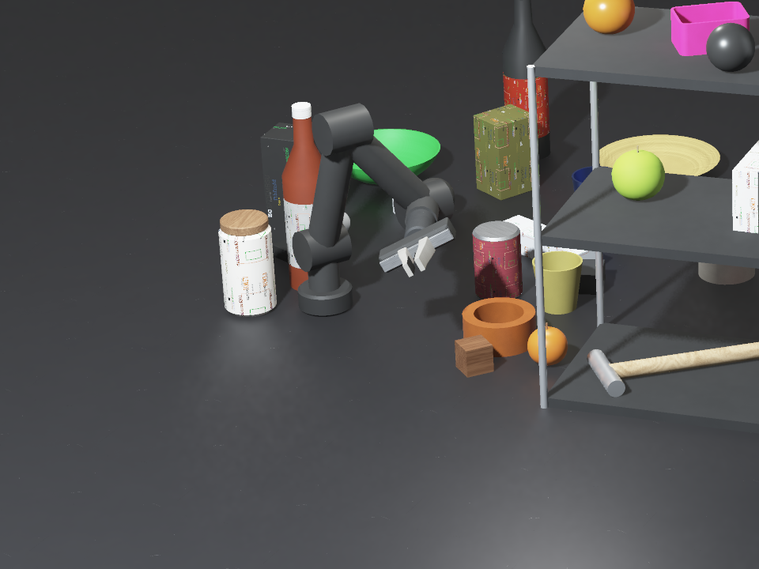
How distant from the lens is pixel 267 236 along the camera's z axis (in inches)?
195.80

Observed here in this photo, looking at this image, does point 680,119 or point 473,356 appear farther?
point 680,119

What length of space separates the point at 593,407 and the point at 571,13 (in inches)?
67.56

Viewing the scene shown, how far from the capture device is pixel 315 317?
4.998 metres

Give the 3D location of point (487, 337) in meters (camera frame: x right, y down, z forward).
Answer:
(0.161, 0.079, 4.821)

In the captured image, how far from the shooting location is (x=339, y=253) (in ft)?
16.315

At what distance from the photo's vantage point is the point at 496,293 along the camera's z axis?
16.397ft

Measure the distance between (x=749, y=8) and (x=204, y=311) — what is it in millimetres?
1605

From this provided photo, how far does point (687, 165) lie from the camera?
546.3 cm

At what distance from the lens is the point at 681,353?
4.714 meters

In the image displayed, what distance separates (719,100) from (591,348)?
106.7 cm

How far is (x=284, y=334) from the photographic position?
16.228ft

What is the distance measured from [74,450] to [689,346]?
925 millimetres

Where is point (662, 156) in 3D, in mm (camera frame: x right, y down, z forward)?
(484, -218, 5505)

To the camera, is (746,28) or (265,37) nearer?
(746,28)

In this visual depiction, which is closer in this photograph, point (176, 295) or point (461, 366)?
point (461, 366)

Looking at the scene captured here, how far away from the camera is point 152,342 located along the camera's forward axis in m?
4.947
